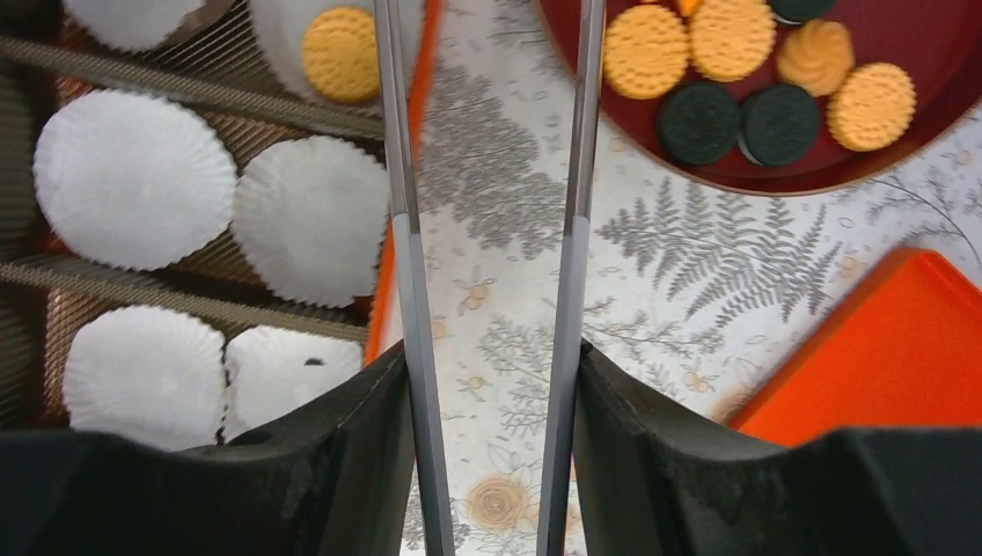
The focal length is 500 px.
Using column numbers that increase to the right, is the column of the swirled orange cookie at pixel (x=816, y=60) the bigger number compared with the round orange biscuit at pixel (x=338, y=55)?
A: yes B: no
A: yes
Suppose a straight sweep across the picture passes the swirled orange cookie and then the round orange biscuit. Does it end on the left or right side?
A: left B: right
A: left
